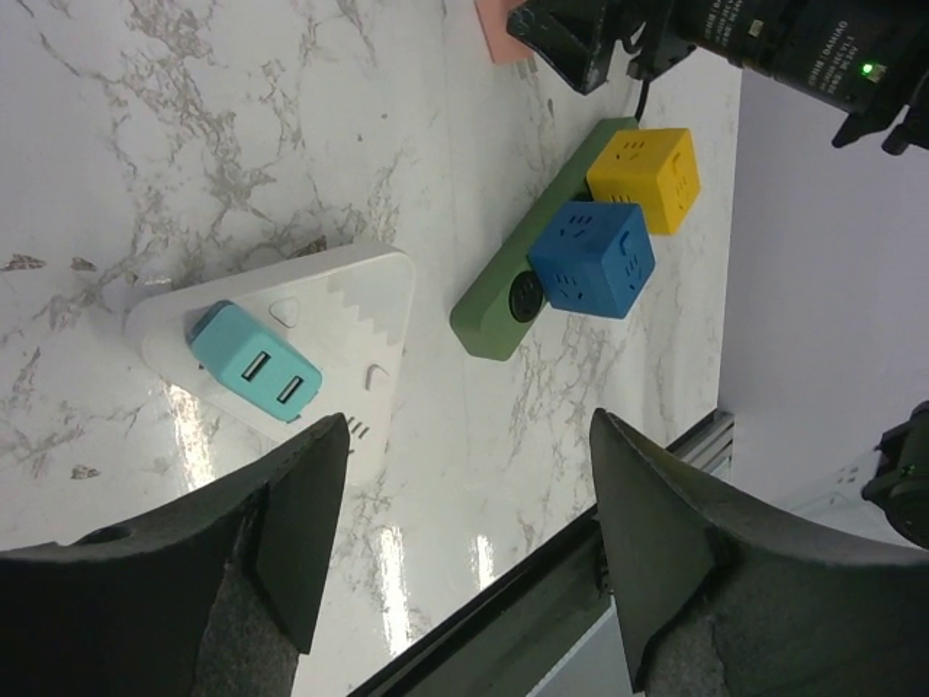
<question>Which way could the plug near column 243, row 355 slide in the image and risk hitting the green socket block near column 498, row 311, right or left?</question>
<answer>right</answer>
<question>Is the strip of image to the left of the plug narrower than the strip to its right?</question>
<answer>yes</answer>
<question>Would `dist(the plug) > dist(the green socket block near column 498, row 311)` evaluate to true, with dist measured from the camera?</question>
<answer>no</answer>
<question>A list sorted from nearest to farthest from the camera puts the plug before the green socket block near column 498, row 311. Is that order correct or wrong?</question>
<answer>correct</answer>
